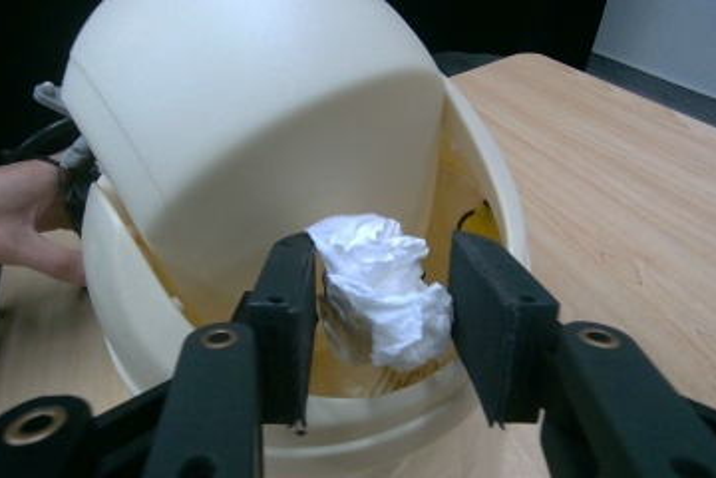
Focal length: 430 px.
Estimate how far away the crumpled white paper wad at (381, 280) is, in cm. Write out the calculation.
Actual span ≈ 3.3 cm
Opposite edges: (370, 213), (397, 368)
Span in pixels = sqrt((397 - 370)^2 + (368 - 213)^2) = 157 px
Depth = focal length * actual span / span in pixels = 430 * 3.3 / 157 = 9.0 cm
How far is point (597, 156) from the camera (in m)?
0.360
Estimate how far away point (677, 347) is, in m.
0.235
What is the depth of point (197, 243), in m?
0.096
